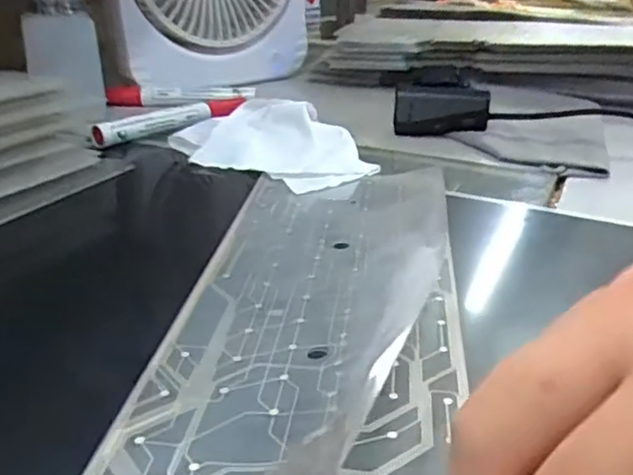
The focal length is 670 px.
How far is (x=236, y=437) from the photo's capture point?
20.3cm

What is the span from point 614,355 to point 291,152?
0.311 meters

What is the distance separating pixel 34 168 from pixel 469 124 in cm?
30.4

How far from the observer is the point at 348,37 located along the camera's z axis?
0.634 meters

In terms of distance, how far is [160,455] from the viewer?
196 mm

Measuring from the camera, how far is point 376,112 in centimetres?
61.7

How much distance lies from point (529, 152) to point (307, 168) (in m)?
0.163

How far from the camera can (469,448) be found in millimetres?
136

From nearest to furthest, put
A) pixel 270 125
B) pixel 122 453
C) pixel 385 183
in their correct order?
pixel 122 453, pixel 385 183, pixel 270 125

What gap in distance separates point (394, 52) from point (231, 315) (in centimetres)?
42.4

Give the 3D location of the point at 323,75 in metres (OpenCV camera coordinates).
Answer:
(0.007, -0.158, 0.653)

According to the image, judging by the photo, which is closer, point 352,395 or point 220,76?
point 352,395

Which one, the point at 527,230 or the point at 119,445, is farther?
the point at 527,230

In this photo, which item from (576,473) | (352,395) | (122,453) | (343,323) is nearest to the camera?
(576,473)

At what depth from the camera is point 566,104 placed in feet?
1.896

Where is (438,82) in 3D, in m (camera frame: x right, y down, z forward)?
(0.091, -0.115, 0.499)

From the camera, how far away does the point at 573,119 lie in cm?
48.9

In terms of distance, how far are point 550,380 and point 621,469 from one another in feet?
0.072

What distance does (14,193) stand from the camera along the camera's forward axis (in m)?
0.362

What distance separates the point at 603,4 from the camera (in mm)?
1469

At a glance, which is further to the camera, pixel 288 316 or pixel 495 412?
pixel 288 316

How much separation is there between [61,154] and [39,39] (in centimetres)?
16.9

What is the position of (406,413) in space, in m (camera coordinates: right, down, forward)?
(0.028, 0.056, 0.212)
